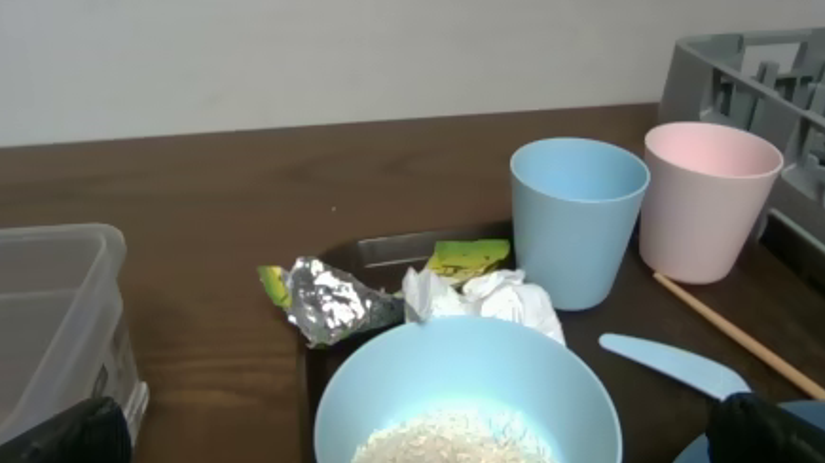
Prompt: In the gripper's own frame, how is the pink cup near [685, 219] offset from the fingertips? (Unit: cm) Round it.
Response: Right 15 centimetres, down 9 centimetres and forward 24 centimetres.

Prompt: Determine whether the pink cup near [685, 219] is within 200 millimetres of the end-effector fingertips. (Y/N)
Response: N.

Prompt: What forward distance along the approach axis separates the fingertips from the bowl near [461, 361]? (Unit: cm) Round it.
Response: 15 centimetres.

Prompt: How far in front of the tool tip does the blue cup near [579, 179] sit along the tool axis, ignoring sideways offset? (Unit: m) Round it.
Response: 0.27 metres.

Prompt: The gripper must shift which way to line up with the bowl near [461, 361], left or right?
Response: Right.

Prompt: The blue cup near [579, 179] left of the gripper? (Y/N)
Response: N.

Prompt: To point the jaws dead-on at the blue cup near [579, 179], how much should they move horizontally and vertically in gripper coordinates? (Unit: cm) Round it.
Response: Right 9 centimetres and down 7 centimetres.

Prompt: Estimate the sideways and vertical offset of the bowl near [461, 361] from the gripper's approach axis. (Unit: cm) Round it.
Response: Right 2 centimetres and down 12 centimetres.

